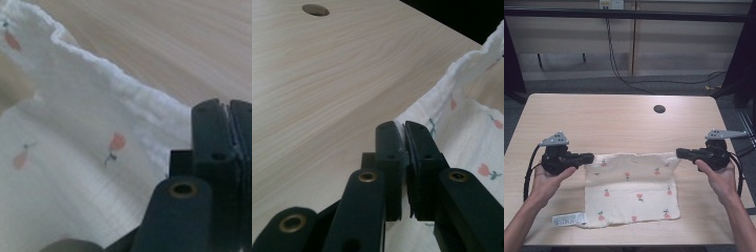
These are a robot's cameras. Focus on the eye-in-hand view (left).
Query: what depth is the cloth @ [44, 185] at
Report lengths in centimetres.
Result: Estimated at 29.5 cm.
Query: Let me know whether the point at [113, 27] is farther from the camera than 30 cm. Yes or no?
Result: Yes
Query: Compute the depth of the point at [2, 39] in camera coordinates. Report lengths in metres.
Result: Depth: 0.291 m.
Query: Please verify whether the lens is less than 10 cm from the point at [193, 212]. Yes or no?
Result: Yes
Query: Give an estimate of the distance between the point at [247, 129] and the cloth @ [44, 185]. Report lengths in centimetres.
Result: Approximately 22.9 cm.
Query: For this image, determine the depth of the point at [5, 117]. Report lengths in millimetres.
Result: About 372 mm from the camera.
